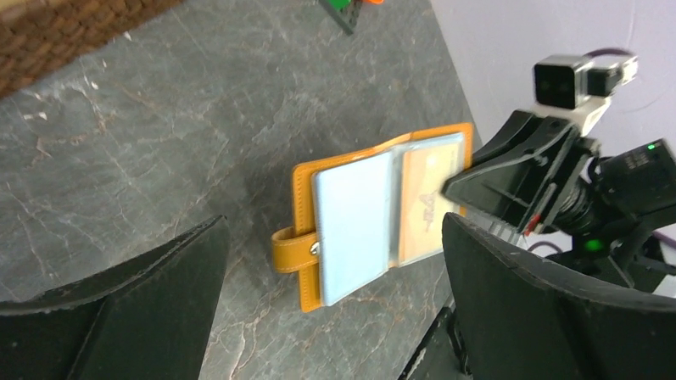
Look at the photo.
The TCP must translate sideways to align with the card holder at (298, 248), by 2 cm left.
The axial distance from the jaws to the basket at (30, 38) is 5 cm.
The lateral move that lines the hand up with the basket is 12 cm left.
